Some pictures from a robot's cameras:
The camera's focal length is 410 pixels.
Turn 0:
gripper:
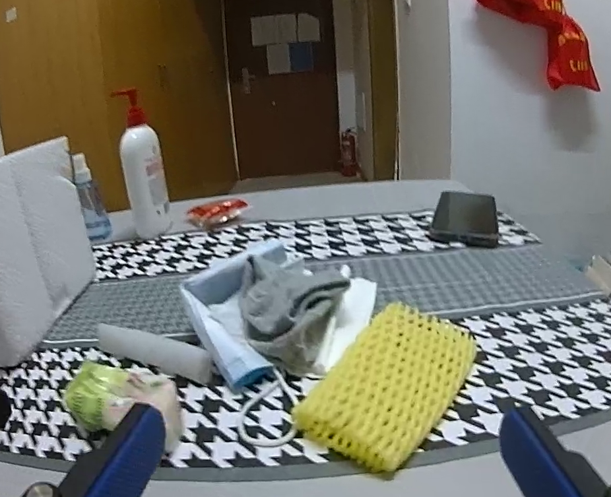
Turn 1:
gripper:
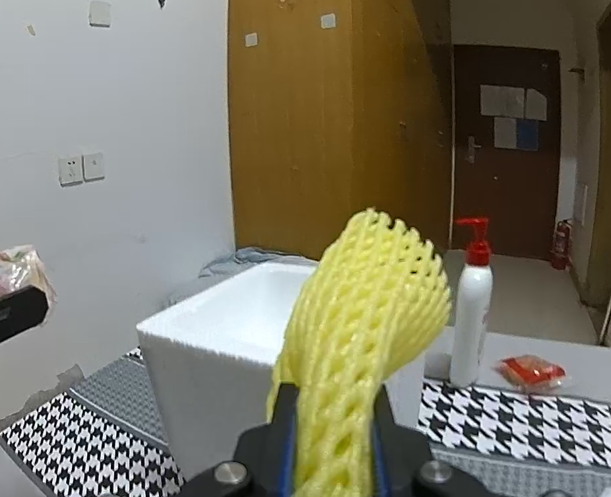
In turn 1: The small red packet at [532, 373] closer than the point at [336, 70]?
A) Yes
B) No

A

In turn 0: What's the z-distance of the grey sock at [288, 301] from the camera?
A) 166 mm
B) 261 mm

B

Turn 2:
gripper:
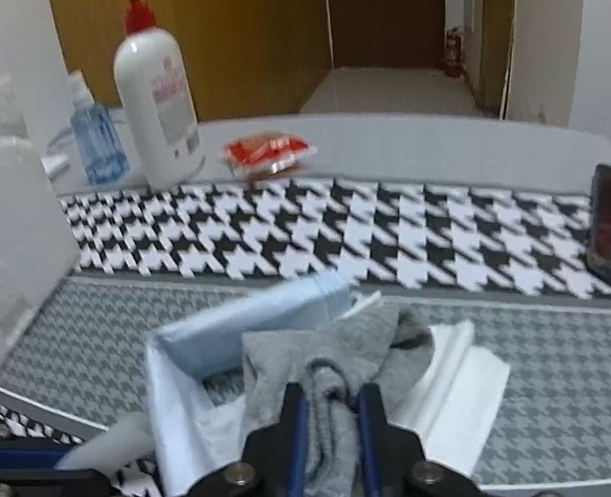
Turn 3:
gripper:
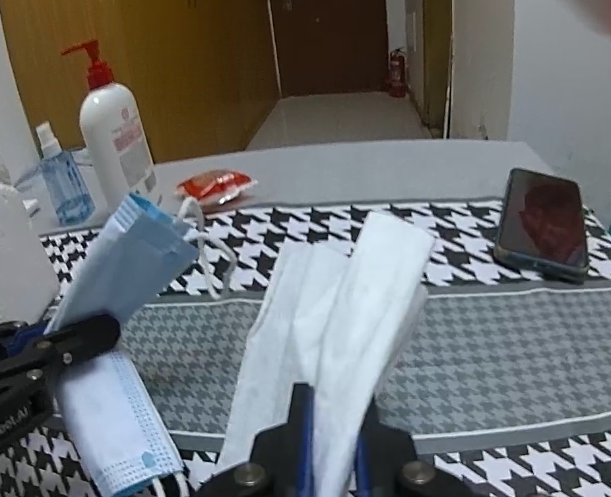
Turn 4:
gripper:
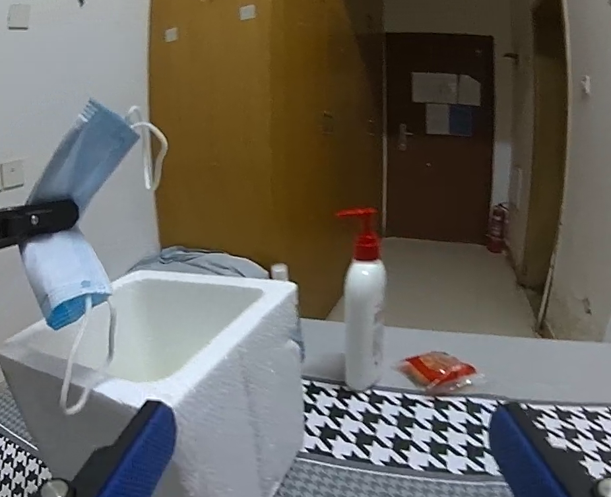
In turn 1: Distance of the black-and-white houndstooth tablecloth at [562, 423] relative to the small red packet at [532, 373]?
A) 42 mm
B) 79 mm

B

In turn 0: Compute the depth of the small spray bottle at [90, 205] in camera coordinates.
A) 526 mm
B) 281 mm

A

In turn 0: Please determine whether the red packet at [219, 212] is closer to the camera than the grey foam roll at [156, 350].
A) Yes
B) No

B

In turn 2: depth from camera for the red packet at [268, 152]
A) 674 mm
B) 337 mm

B

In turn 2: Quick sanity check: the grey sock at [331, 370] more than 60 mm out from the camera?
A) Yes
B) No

A

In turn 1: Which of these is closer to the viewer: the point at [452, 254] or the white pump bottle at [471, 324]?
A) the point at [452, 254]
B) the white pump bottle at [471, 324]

B

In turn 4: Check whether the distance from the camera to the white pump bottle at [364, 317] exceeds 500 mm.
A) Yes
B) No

B

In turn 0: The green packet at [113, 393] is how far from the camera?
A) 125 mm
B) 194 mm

B

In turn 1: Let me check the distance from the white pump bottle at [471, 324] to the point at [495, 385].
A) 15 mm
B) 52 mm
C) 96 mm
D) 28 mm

C

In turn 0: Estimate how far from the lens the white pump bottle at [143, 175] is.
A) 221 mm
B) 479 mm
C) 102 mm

B

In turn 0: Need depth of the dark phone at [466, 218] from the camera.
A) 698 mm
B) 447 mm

B

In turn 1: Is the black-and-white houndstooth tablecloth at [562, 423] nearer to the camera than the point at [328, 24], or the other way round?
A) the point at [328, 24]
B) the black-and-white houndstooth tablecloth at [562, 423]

B

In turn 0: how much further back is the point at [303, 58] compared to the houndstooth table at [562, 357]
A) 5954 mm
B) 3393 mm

B

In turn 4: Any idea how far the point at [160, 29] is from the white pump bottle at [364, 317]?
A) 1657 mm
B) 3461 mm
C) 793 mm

A

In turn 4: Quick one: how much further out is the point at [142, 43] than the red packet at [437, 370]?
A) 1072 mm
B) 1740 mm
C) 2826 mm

A

